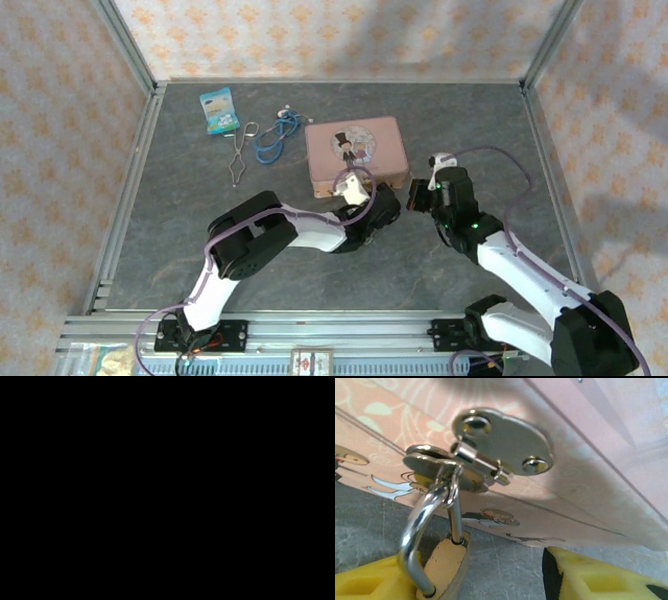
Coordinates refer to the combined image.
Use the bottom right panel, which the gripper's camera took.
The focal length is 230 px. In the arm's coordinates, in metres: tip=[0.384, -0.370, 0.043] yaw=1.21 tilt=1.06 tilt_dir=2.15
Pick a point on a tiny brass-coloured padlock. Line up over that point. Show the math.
Tiny brass-coloured padlock: pixel (447, 558)
Where the gripper would land: (476, 559)
Offset right in the picture ≈ -0.015 m
Offset up in the picture ≈ 0.000 m
Picture right, in the arm's axes = (cos(yaw), sin(yaw)) = (cos(1.21), sin(1.21)) = (0.353, 0.936)
Picture up, in the arm's axes = (-sin(yaw), cos(yaw)) = (-0.936, 0.353)
Move = offset right × picture right + offset up × picture up = -0.015 × (0.353, 0.936) + 0.000 × (-0.936, 0.353) = (-0.005, -0.014) m
Goal = tip + move = (0.384, -0.370) + (-0.005, -0.014) = (0.379, -0.384) m
Distance to move = √((-0.005)² + (-0.014)²) = 0.015 m
Lined up before moving (within 0.02 m)? 0.015 < 0.02, so yes
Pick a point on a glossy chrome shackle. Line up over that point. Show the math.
Glossy chrome shackle: pixel (413, 530)
Where the gripper would land: (476, 559)
Offset right in the picture ≈ -0.044 m
Offset up in the picture ≈ 0.007 m
Picture right, in the arm's axes = (cos(yaw), sin(yaw)) = (cos(1.21), sin(1.21)) = (0.353, 0.936)
Picture up, in the arm's axes = (-sin(yaw), cos(yaw)) = (-0.936, 0.353)
Move = offset right × picture right + offset up × picture up = -0.044 × (0.353, 0.936) + 0.007 × (-0.936, 0.353) = (-0.022, -0.039) m
Goal = tip + move = (0.384, -0.370) + (-0.022, -0.039) = (0.362, -0.409) m
Distance to move = √((-0.022)² + (-0.039)²) = 0.045 m
Lined up before moving (within 0.02 m)? 0.045 ≥ 0.02, so no
